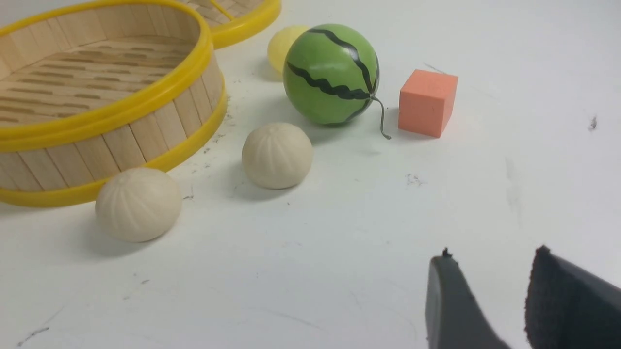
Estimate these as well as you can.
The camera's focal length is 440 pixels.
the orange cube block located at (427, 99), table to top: 3.7 centimetres
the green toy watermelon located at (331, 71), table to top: 7.6 centimetres
